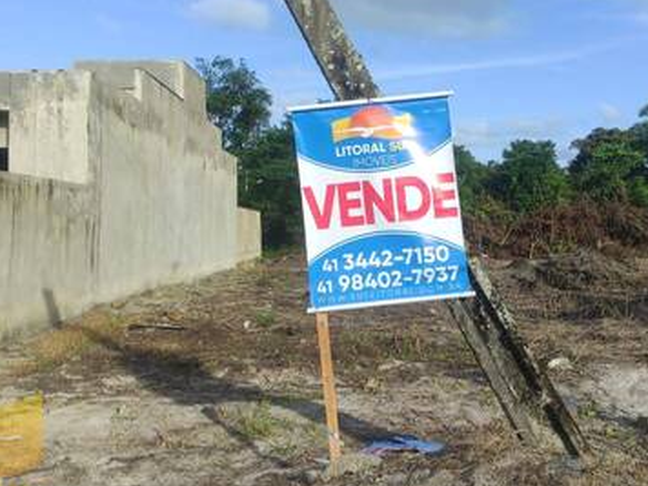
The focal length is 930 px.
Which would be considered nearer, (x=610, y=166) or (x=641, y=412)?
(x=641, y=412)

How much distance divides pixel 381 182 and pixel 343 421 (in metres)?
2.11

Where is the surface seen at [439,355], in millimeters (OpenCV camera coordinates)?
(1125, 1092, 9125)

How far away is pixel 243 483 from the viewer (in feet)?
16.3

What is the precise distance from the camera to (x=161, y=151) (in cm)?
1822

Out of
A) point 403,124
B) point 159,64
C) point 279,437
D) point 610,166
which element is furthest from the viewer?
point 610,166

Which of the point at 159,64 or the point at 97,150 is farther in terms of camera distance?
the point at 159,64

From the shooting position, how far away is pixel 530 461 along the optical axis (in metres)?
4.38

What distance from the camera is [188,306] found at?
14905mm

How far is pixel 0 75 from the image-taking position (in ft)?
46.0

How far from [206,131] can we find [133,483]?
19.1 meters

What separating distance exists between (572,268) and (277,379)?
11.1 m

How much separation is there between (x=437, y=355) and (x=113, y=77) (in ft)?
32.0

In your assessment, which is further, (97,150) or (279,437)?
(97,150)

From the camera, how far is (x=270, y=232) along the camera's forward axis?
131ft

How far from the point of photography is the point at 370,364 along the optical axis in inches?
343

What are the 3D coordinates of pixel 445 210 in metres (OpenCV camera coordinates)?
(0.63, -0.17, 4.82)

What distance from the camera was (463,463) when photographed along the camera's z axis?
15.2ft

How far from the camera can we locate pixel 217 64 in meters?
37.4

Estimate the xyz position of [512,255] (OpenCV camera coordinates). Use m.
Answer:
(5.36, 0.36, 26.48)

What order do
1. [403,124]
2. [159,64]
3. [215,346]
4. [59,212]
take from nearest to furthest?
[403,124] < [215,346] < [59,212] < [159,64]

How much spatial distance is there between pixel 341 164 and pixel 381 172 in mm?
211

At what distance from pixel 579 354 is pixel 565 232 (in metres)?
17.6
